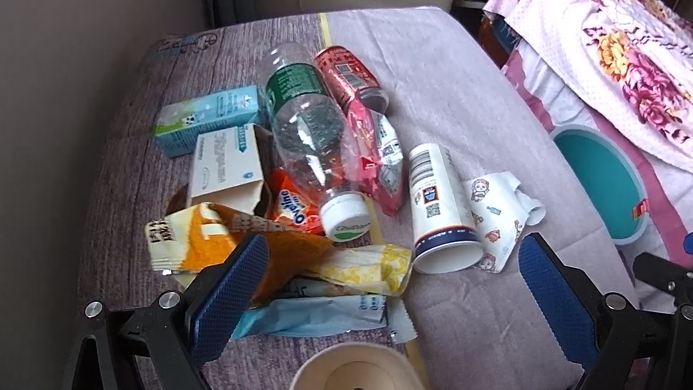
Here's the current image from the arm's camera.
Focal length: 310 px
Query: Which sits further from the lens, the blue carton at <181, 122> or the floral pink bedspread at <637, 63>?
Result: The floral pink bedspread is the farther one.
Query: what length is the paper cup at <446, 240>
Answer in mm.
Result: close to 111 millimeters
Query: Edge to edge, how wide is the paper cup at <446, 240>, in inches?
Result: The paper cup at <446, 240>: about 1.8 inches.
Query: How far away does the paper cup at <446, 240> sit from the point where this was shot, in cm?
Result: Close to 21.5 centimeters.
